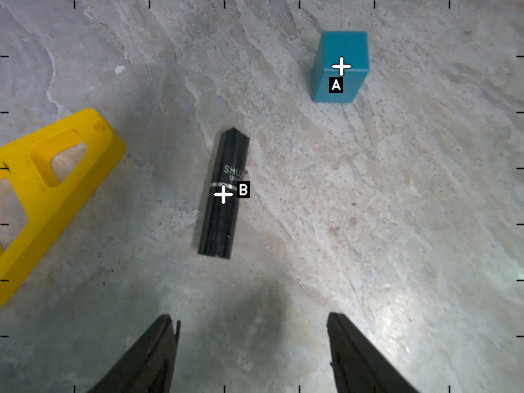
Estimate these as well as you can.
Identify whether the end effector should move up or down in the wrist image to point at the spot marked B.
up
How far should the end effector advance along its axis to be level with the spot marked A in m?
~0.096 metres
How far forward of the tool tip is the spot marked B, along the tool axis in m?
~0.056 metres
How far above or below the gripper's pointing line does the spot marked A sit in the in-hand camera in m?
0.096 metres up
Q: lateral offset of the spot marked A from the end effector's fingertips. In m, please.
0.056 metres to the right
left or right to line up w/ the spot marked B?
left
